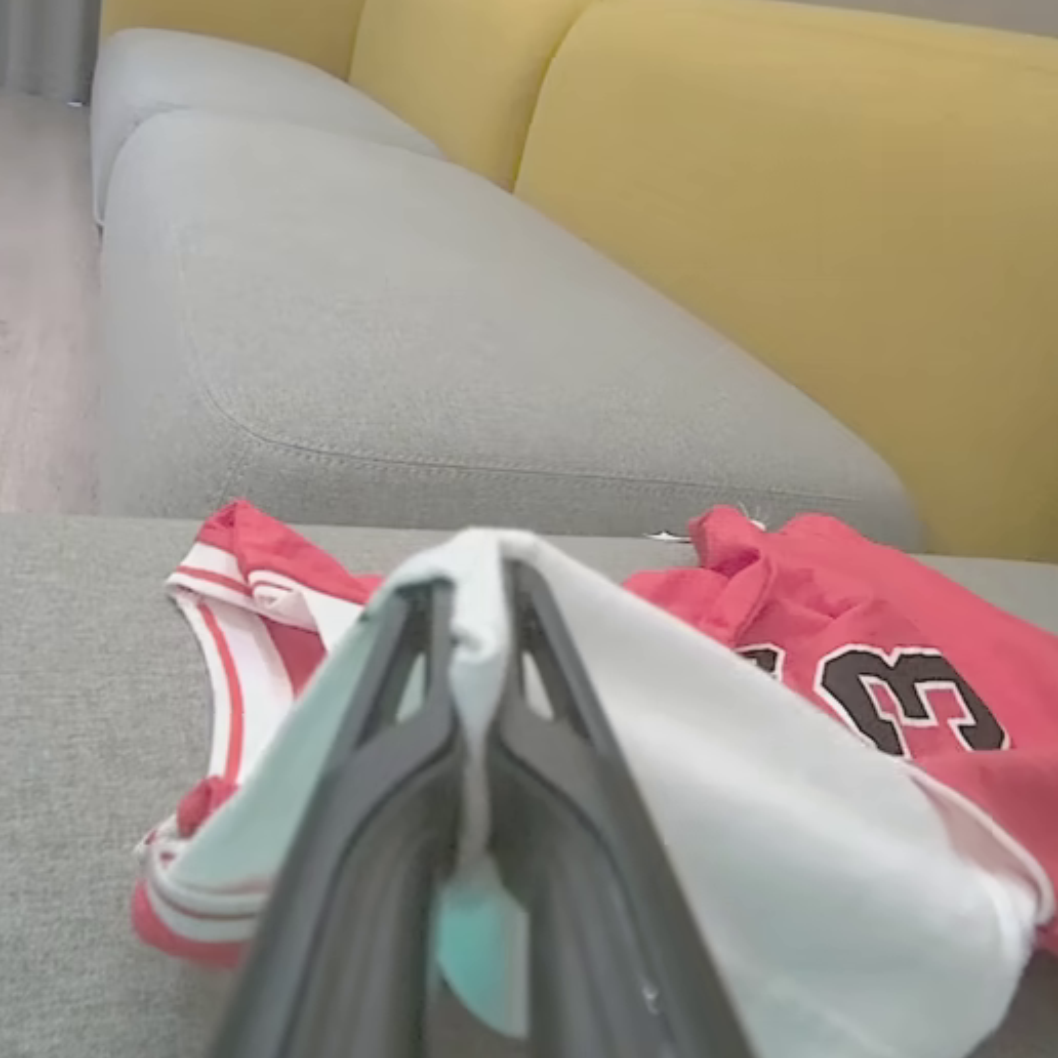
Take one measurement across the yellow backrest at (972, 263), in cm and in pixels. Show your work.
Real span ~ 42.5 cm
Endpoints: (927, 526), (1012, 35)
Span in pixels = sqrt((1012 - 927)**2 + (526 - 35)**2) = 498 px
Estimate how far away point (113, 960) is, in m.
0.198
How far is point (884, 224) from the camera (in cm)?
88.1
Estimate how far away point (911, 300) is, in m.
0.844
